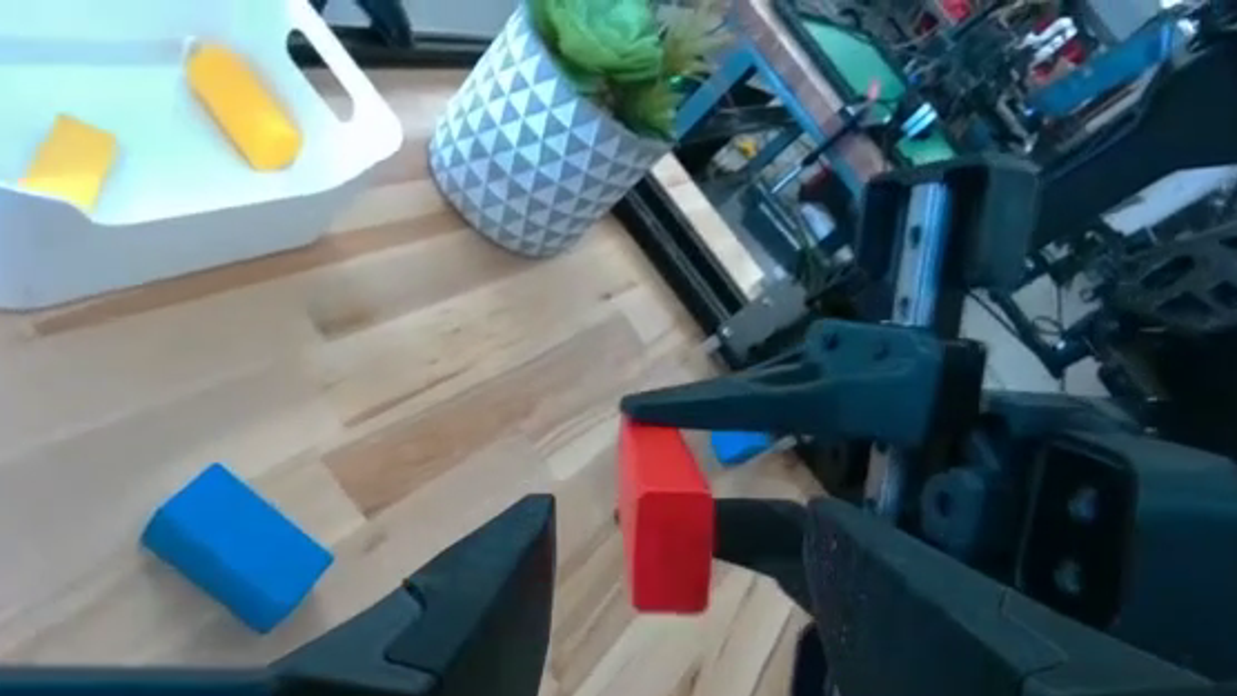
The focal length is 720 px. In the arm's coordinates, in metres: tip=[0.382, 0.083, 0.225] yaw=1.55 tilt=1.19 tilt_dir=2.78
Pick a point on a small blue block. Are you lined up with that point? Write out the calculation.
Small blue block: pixel (219, 534)
Going straight down, the gripper lands: below the picture
Gap right in the picture ≈ -0.040 m
Gap up in the picture ≈ 0.085 m
Picture right, in the arm's axes = (cos(yaw), sin(yaw)) = (cos(1.55), sin(1.55)) = (0.021, 1.000)
Picture up, in the arm's axes = (-sin(yaw), cos(yaw)) = (-1.000, 0.021)
Move = gap right × picture right + gap up × picture up = -0.040 × (0.021, 1.000) + 0.085 × (-1.000, 0.021) = (-0.086, -0.038) m
Goal = tip + move = (0.382, 0.083) + (-0.086, -0.038) = (0.296, 0.045) m
Distance to move = √((-0.086)² + (-0.038)²) = 0.094 m
Lined up (within 0.02 m)? 0.094 ≥ 0.02, so no
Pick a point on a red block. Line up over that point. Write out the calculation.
Red block: pixel (664, 496)
Going straight down, the gripper lands: below the picture
Gap right in the picture ≈ 0.025 m
Gap up in the picture ≈ 0.037 m
Picture right, in the arm's axes = (cos(yaw), sin(yaw)) = (cos(1.55), sin(1.55)) = (0.021, 1.000)
Picture up, in the arm's axes = (-sin(yaw), cos(yaw)) = (-1.000, 0.021)
Move = gap right × picture right + gap up × picture up = 0.025 × (0.021, 1.000) + 0.037 × (-1.000, 0.021) = (-0.036, 0.026) m
Goal = tip + move = (0.382, 0.083) + (-0.036, 0.026) = (0.346, 0.109) m
Distance to move = √((-0.036)² + 0.026²) = 0.044 m
Lined up before the move (within 0.02 m)? 0.044 ≥ 0.02, so no
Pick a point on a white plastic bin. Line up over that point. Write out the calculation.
White plastic bin: pixel (23, 63)
Going straight down, the gripper lands: below the picture
Gap right in the picture ≈ -0.199 m
Gap up in the picture ≈ 0.293 m
Picture right, in the arm's axes = (cos(yaw), sin(yaw)) = (cos(1.55), sin(1.55)) = (0.021, 1.000)
Picture up, in the arm's axes = (-sin(yaw), cos(yaw)) = (-1.000, 0.021)
Move = gap right × picture right + gap up × picture up = -0.199 × (0.021, 1.000) + 0.293 × (-1.000, 0.021) = (-0.297, -0.193) m
Goal = tip + move = (0.382, 0.083) + (-0.297, -0.193) = (0.085, -0.110) m
Distance to move = √((-0.297)² + (-0.193)²) = 0.354 m
Lined up before the move (within 0.02 m)? 0.354 ≥ 0.02, so no
